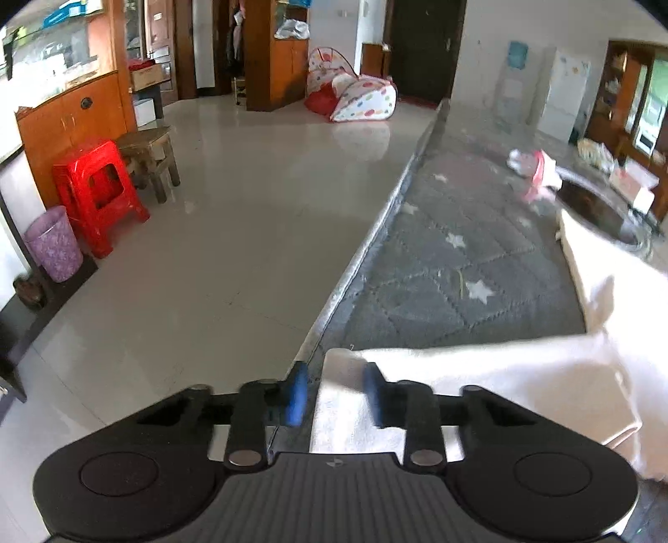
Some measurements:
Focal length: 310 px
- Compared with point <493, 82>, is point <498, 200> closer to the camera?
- yes
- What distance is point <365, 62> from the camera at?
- 3.00 m
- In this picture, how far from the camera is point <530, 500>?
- 0.04 m
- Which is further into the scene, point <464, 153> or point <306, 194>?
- point <306, 194>
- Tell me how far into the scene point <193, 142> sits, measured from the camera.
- 2.23 m
